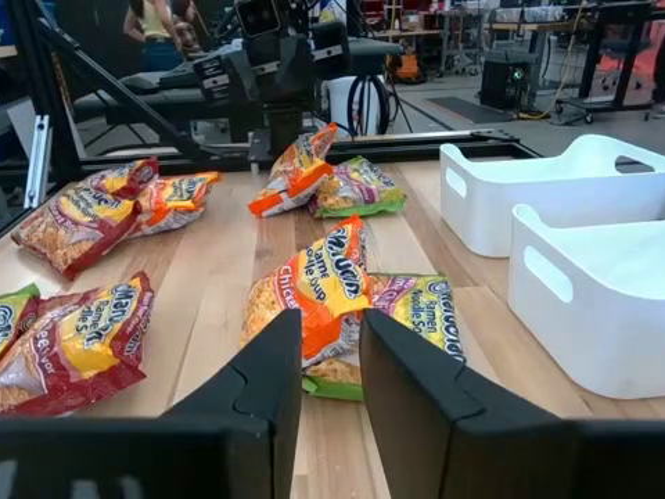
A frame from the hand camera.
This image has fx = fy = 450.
**Question:** From the camera's view, is it false that the orange-trimmed packet at pixel (175, 196) is to the left of the gripper?
(A) no (B) yes
**Answer:** A

**Question:** Is 'go right' good advice for getting the gripper to the orange-trimmed packet at pixel (175, 196), judging by the camera view?
(A) yes (B) no
**Answer:** B

